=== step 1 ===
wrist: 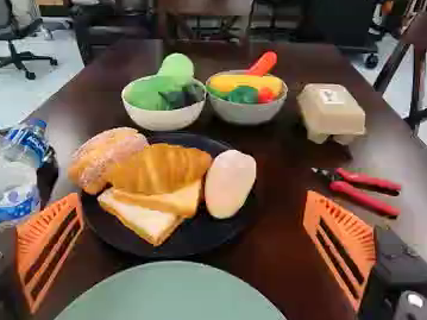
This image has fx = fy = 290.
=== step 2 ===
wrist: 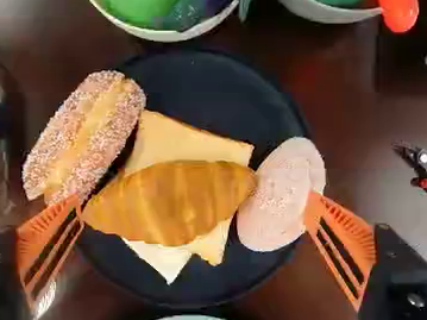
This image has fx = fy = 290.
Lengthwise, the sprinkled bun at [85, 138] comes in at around 127 mm.
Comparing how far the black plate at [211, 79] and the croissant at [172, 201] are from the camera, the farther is the black plate.
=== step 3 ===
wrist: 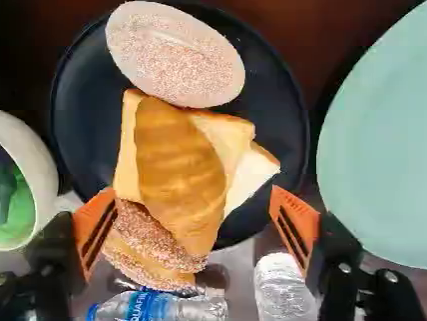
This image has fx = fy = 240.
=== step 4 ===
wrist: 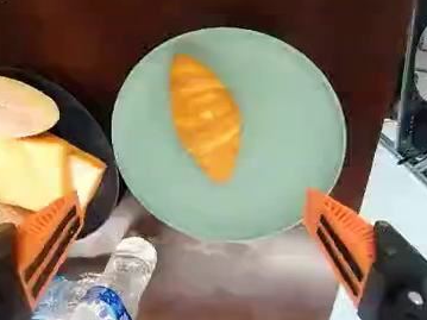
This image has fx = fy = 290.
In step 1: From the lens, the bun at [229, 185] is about 368 mm away.
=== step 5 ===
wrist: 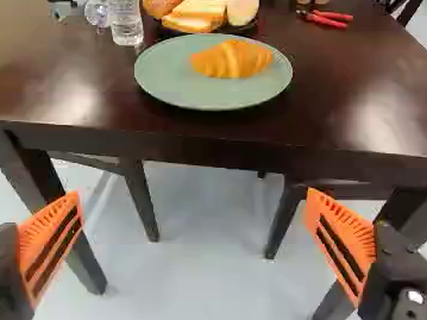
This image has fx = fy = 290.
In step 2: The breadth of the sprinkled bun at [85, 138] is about 60 mm.
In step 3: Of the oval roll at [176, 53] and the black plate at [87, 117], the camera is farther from the black plate.
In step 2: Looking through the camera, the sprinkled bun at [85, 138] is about 232 mm away.
